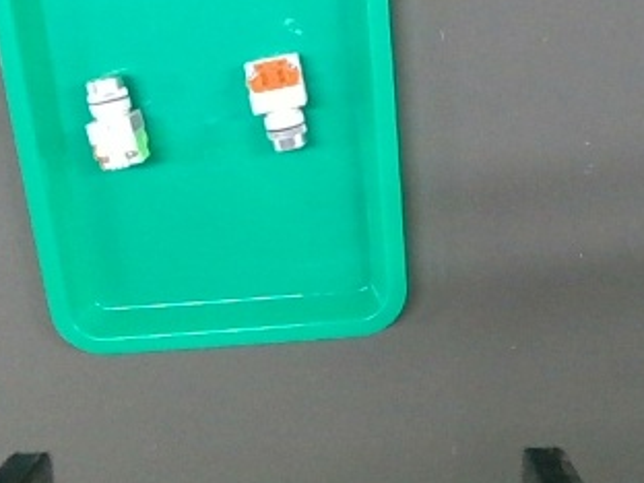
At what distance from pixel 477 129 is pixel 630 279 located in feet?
0.554

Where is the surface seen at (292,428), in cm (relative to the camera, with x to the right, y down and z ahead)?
(-2.4, 15.0, 65.4)

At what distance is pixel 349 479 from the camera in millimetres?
669

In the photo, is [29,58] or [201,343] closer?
[29,58]

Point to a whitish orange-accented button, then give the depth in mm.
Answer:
[275, 104], 539 mm

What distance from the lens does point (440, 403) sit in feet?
2.113

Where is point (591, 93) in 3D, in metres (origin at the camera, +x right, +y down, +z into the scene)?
(0.193, -0.106, 0.562)

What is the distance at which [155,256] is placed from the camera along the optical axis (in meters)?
0.609

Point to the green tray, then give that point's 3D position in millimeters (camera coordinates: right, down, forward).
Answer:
[215,234], at (-79, -6, 602)

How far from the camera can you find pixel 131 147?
21.57 inches

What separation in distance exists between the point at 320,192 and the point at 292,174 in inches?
0.99

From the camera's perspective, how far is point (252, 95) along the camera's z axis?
1.768 ft

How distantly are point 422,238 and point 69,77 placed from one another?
0.922ft

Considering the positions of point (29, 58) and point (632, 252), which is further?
point (632, 252)

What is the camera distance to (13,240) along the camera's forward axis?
0.609 m

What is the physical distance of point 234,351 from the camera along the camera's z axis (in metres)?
0.634

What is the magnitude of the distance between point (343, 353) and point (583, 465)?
0.725 feet

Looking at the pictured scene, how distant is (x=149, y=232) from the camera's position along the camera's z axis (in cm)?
60.3

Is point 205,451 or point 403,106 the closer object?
point 403,106
